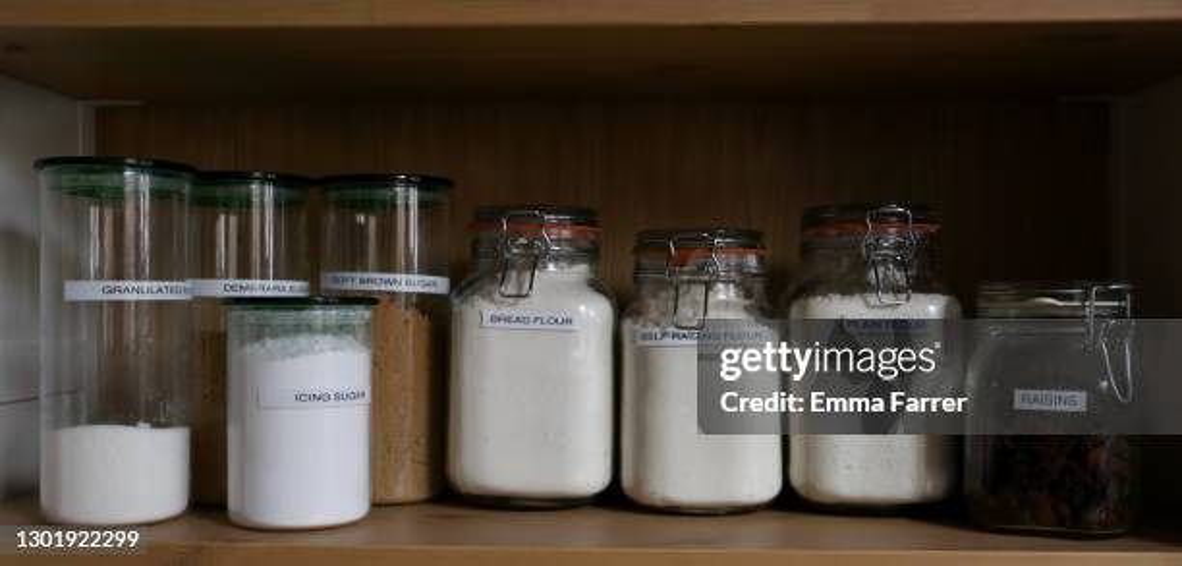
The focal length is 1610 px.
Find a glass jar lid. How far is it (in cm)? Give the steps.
Pixel: (112, 176)
Endpoints: (33, 167), (192, 178)
Size in pixels = sqrt((192 - 33)**2 + (178 - 167)**2) = 159 px
Physical size ~ 10.8 cm
Distance from the camera = focal length * physical size / size in pixels = 1610 * 10.8 / 159 = 109.4 cm
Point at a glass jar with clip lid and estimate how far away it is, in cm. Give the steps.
Pixel: (868, 288)
Endpoints: (868, 207), (872, 509)
Size in pixels = sqrt((872 - 868)**2 + (509 - 207)**2) = 302 px
Physical size ~ 21.0 cm
Distance from the camera = focal length * physical size / size in pixels = 1610 * 21.0 / 302 = 112.0 cm
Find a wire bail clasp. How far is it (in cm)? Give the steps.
Pixel: (1113, 333)
Endpoints: (1103, 284), (1125, 402)
Size in pixels = sqrt((1125 - 1103)**2 + (402 - 284)**2) = 120 px
Physical size ~ 8.0 cm
Distance from the camera = focal length * physical size / size in pixels = 1610 * 8.0 / 120 = 107.3 cm
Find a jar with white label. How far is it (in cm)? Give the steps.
Pixel: (114, 342)
Endpoints: (114, 161), (114, 524)
Size in pixels = 524 - 161 = 363 px
Physical size ~ 25.0 cm
Distance from the camera = focal length * physical size / size in pixels = 1610 * 25.0 / 363 = 110.9 cm
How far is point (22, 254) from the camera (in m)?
1.18
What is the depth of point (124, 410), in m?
1.11
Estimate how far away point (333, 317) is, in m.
1.06
